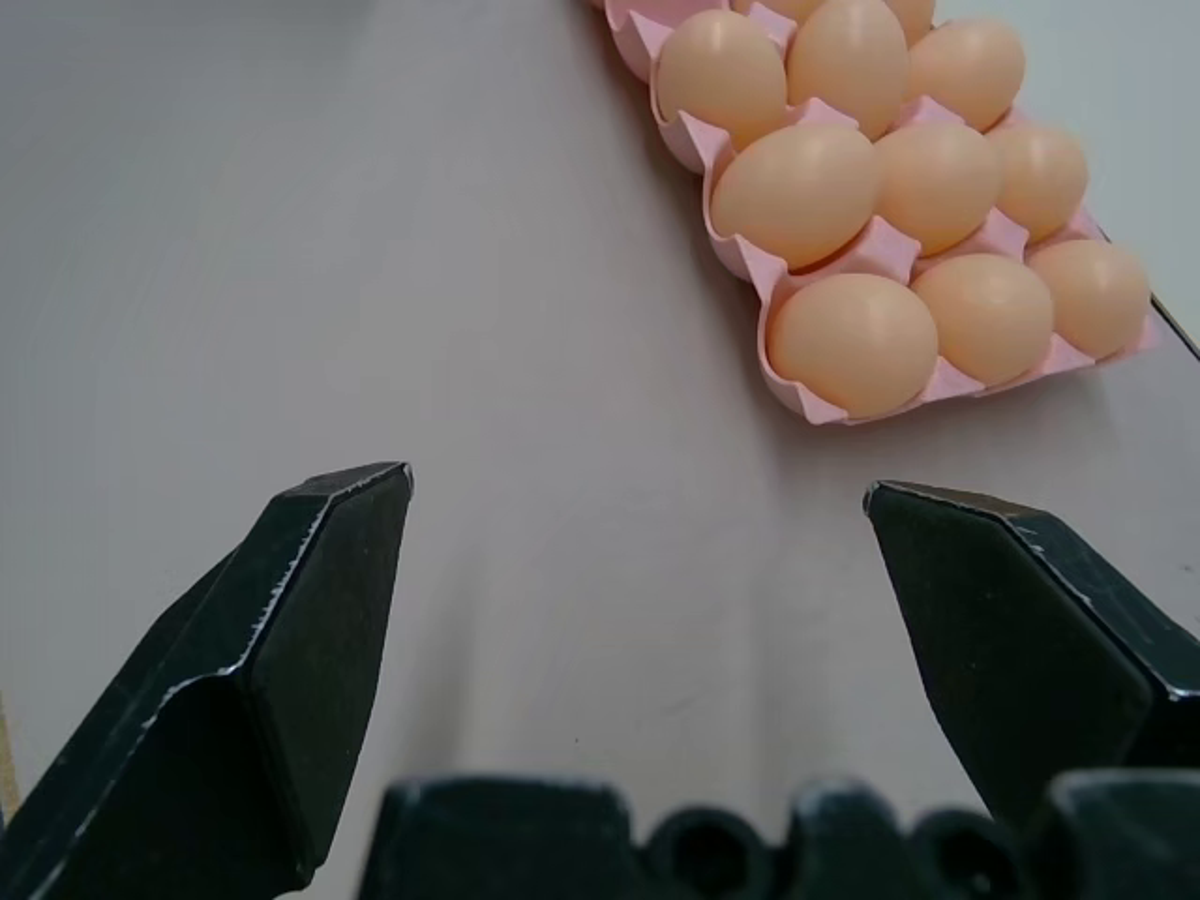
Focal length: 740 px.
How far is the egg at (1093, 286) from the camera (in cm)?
22.1
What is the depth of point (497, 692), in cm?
15.8
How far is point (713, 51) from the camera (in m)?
0.212
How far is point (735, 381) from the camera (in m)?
0.217
